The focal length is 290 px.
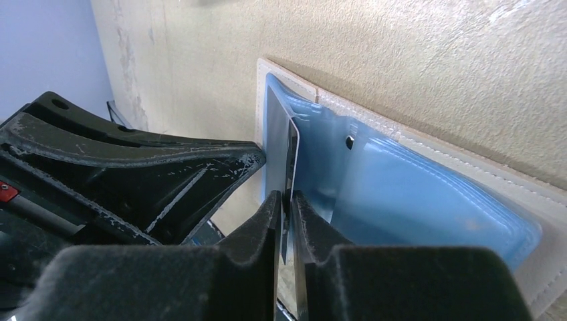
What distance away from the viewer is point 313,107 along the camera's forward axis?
0.142 meters

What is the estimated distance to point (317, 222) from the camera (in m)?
0.098

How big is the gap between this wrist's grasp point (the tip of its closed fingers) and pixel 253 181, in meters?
0.077

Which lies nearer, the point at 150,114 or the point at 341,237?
the point at 341,237

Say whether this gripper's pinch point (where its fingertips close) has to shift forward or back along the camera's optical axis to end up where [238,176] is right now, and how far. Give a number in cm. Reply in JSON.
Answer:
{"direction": "forward", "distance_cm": 2.8}

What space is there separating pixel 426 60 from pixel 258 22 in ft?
0.333

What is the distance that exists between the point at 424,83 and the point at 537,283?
0.073m

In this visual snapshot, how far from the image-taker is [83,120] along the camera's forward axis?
15.3 cm

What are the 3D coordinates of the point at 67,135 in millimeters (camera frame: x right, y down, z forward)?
(-105, -14, 137)

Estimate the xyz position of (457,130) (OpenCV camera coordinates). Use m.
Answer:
(0.056, -0.012, 0.096)

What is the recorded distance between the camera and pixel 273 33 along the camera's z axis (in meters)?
0.155

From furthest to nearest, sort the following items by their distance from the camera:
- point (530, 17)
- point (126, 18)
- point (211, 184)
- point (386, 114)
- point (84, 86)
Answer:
point (84, 86), point (126, 18), point (211, 184), point (386, 114), point (530, 17)

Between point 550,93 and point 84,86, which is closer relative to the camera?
point 550,93

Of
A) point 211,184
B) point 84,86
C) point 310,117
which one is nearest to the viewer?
point 310,117

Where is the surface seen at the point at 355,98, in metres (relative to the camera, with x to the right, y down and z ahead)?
(0.029, -0.029, 0.125)

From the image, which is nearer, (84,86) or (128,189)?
(128,189)

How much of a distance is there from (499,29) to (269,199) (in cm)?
9.8

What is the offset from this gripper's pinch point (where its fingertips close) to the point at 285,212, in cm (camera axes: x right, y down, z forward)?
(0.0, 0.9, 0.0)

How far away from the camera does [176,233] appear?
0.567 feet

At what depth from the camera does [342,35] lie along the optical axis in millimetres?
121

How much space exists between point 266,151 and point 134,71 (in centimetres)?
33.3

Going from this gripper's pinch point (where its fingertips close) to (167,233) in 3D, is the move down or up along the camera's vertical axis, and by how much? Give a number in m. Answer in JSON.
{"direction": "down", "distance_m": 0.024}

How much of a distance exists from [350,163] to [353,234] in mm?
37

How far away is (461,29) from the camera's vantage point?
0.286 feet

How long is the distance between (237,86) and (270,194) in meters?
0.099

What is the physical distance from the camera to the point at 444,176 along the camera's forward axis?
10.2 centimetres

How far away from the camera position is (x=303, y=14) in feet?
0.441
